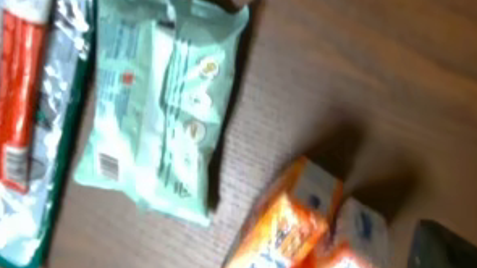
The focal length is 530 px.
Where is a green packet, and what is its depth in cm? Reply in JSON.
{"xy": [167, 34], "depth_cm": 26.2}
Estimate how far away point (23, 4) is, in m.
0.281
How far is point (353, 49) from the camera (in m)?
0.259
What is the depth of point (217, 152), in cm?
30.1
